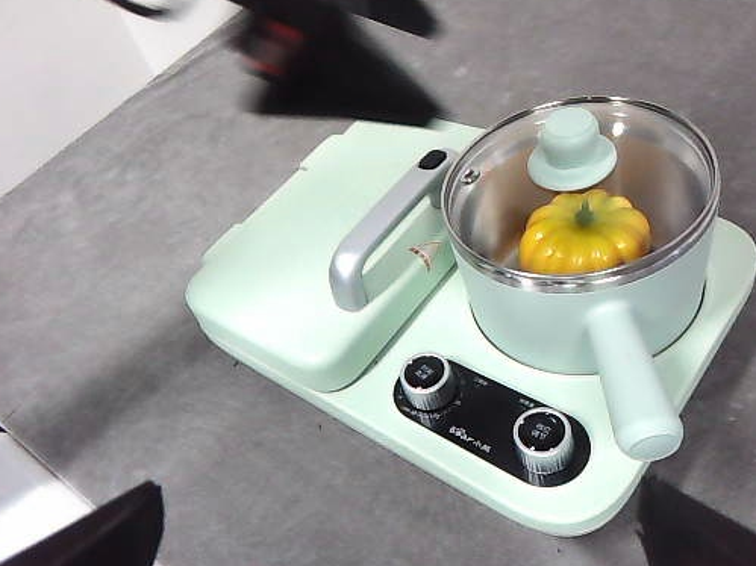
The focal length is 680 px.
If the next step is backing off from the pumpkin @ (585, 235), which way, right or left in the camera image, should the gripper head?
Left.

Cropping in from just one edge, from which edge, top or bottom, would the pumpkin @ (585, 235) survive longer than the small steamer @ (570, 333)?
Bottom.

